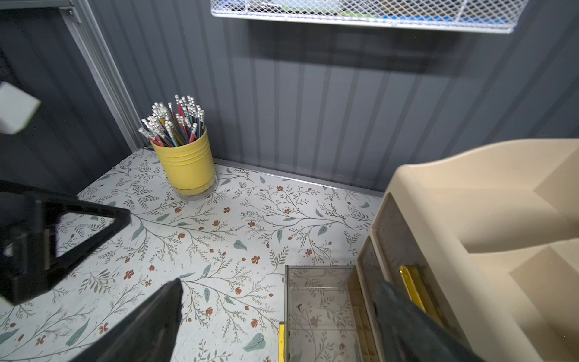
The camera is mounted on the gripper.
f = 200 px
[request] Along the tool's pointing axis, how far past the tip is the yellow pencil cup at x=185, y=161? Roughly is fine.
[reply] 33 centimeters.
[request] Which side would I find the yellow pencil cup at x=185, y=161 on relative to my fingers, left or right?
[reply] Left.
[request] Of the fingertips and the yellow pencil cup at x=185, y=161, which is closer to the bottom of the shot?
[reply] The fingertips.
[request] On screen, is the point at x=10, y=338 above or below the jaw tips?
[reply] Below.
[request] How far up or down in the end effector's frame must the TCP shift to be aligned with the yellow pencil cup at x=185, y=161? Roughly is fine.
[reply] 7 centimeters down.
